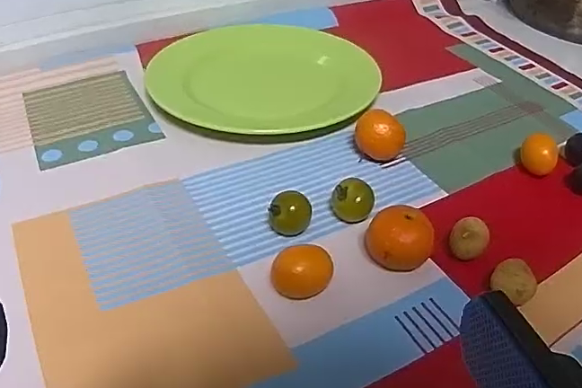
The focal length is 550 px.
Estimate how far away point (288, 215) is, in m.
0.338
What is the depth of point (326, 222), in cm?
35.7
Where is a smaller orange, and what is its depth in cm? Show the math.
Pixel: (302, 271)
Edge pixels: (270, 272), (333, 272)
Apparent size = 333 - 270 = 63 px
True size ≈ 3.5 cm
Distance from the camera = focal length × true size / apparent size = 550 × 3.5 / 63 = 30.6 cm
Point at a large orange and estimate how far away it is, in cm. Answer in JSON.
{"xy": [401, 234], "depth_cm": 30.6}
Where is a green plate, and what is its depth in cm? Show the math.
Pixel: (242, 81)
Edge pixels: (145, 79), (381, 79)
Apparent size = 381 - 145 = 236 px
True size ≈ 21.3 cm
Distance from the camera = focal length × true size / apparent size = 550 × 21.3 / 236 = 49.6 cm
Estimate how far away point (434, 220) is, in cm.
35.4
